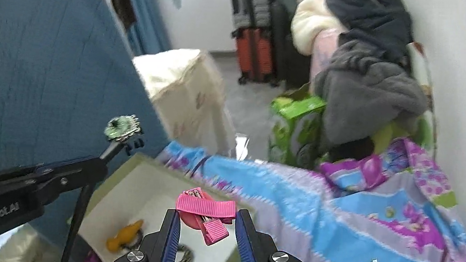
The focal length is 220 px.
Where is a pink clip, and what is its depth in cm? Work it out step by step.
Position in the image: (205, 214)
Endpoints: (176, 205), (223, 224)
Size in the image = sqrt((223 - 176)^2 + (224 - 205)^2) = 51 px
Actual size: about 2.8 cm
Distance = focal length * actual size / size in the image = 220 * 2.8 / 51 = 12.1 cm
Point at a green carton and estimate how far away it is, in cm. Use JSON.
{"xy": [295, 111], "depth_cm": 64.3}
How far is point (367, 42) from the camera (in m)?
0.47
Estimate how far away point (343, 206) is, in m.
0.43
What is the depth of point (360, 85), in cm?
44.2
